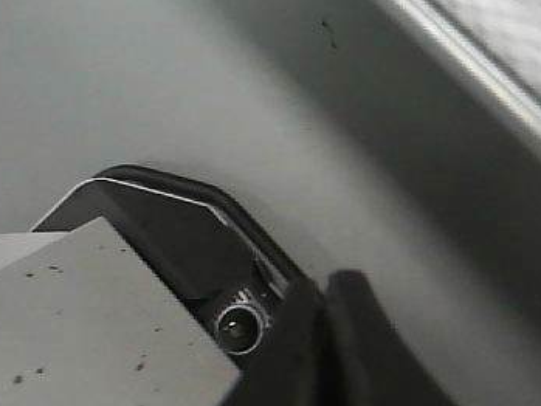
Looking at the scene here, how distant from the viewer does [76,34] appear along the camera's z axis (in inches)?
40.80

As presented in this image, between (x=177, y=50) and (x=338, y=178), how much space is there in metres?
0.276

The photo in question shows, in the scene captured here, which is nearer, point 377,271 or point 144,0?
point 377,271

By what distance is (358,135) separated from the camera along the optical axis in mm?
950

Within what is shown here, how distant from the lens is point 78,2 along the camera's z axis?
40.91 inches

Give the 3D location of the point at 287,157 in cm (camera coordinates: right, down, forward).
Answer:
(2.2, -5.8, 96.9)

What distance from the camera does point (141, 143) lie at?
1008mm

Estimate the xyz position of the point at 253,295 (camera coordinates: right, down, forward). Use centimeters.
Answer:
(-1.9, 10.5, 89.3)

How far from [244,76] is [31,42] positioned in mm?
300

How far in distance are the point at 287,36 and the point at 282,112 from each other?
10.0cm

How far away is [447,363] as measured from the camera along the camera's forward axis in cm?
92.6

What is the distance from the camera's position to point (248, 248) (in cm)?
91.1

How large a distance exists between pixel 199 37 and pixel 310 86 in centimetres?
16.5

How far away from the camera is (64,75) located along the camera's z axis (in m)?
1.035

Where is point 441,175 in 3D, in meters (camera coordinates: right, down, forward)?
(0.209, -0.033, 0.926)

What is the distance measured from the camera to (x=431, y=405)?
8.4 cm

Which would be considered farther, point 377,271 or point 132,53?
point 132,53

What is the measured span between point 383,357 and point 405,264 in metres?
0.862

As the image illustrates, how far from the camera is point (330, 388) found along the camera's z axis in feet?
0.309

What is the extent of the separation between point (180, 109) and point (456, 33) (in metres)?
0.807

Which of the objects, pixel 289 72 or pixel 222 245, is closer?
pixel 222 245
